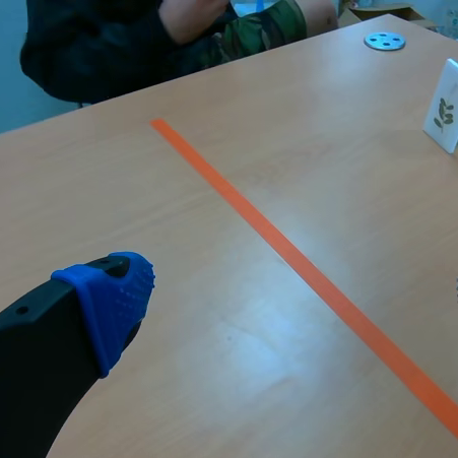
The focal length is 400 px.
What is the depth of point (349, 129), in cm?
52.4
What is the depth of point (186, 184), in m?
0.458
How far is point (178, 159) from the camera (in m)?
0.486
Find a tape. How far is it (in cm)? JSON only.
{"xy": [288, 251], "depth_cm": 40.1}
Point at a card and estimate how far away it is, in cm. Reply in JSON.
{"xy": [451, 105], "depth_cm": 49.7}
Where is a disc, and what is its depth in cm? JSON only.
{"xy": [383, 42], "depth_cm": 72.8}
